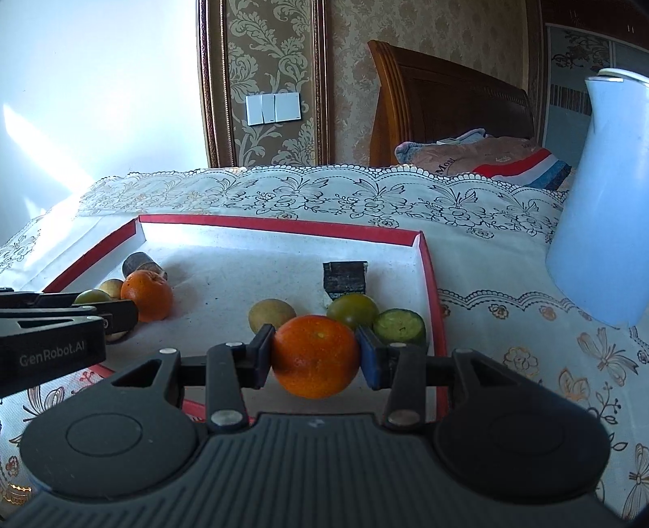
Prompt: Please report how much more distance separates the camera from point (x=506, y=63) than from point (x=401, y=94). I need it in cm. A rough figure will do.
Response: 50 cm.

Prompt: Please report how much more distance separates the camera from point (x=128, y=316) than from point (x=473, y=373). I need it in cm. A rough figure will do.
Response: 7 cm.

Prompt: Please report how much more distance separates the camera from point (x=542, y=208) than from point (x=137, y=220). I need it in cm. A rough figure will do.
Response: 8 cm.

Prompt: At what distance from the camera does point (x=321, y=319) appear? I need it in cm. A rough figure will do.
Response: 13 cm.

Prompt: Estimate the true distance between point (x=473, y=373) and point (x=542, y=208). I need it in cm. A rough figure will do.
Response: 48 cm.

